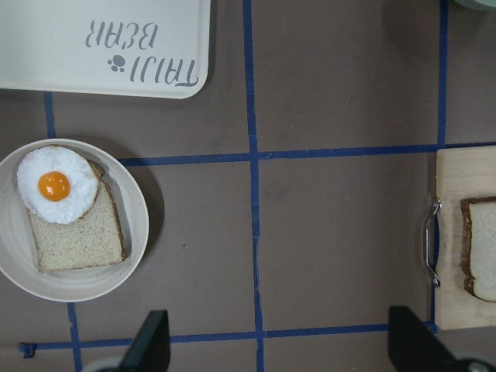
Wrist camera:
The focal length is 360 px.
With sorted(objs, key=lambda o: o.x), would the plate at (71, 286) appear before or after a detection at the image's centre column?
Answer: before
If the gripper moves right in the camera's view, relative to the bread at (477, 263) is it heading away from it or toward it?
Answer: toward it
